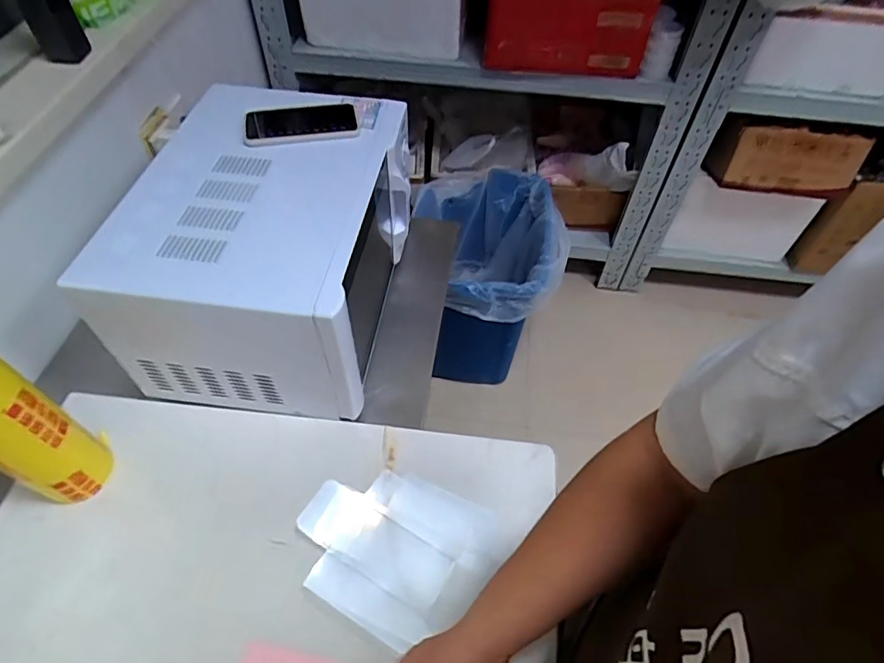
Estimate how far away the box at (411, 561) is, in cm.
64.8
